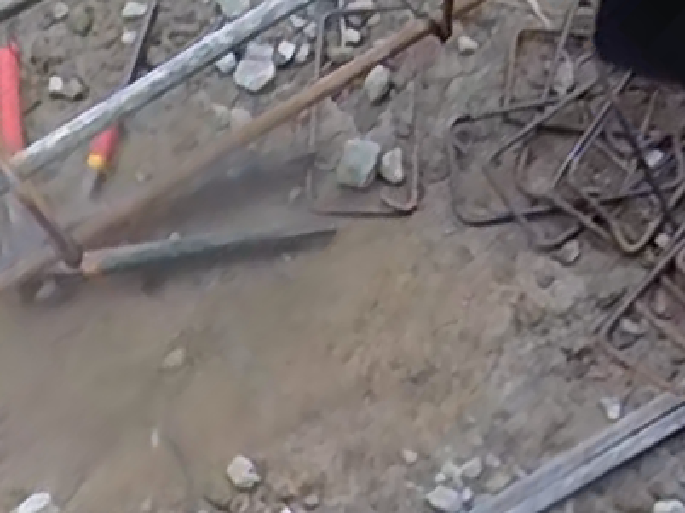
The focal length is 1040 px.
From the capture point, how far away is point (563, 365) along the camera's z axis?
634 mm

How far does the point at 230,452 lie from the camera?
628 mm

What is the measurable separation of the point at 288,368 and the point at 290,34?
23.8cm

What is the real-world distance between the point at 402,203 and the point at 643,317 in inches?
6.61

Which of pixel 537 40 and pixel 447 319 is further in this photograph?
pixel 537 40

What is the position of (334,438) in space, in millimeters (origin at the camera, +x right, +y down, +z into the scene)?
(-5, 110, 625)

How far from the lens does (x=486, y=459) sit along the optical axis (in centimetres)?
61.5

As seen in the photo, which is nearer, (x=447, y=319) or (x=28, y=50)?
(x=447, y=319)

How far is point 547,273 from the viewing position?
25.98 inches

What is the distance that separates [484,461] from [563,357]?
3.20 inches

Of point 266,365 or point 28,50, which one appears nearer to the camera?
point 266,365

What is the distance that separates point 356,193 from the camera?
0.679m

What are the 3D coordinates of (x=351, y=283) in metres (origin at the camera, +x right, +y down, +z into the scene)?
(0.006, 0.018, 0.660)

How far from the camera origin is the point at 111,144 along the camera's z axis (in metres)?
0.691

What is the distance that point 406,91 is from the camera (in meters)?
0.704

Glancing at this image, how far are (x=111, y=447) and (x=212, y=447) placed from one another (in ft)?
0.203

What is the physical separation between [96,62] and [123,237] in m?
0.130

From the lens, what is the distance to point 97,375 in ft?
2.136

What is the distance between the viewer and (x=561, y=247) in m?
0.665

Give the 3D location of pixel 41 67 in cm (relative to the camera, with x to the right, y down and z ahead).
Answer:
(-20.7, -13.0, 72.4)

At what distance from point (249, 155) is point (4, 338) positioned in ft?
0.635
